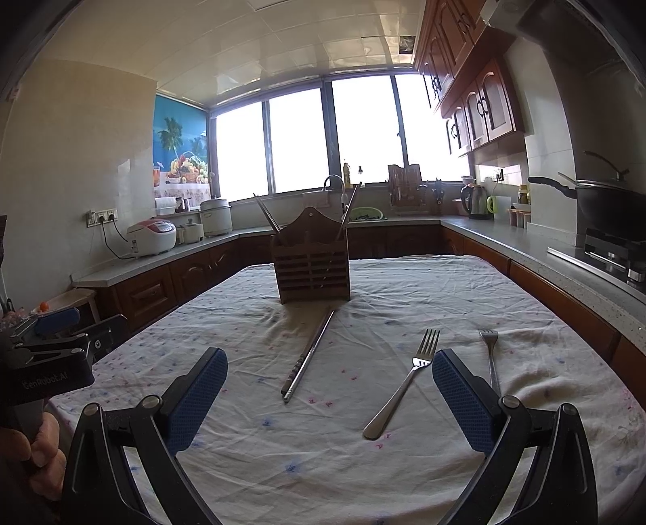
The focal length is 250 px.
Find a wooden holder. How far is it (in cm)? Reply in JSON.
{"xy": [310, 259], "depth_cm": 46.6}
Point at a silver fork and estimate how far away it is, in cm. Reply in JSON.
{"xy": [424, 354], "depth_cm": 28.0}
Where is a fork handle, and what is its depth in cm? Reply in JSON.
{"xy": [375, 427], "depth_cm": 18.7}
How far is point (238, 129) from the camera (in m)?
2.231
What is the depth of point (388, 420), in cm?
19.3
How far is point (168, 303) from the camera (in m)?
1.097
